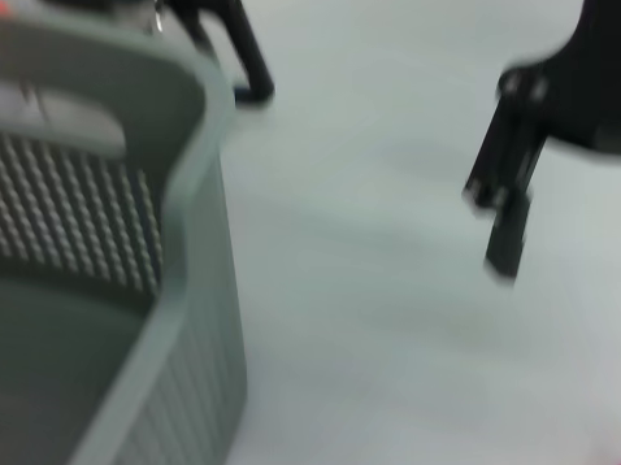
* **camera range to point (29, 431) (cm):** 40
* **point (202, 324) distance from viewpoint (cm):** 30
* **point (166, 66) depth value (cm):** 30
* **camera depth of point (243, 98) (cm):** 55
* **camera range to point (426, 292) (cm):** 45
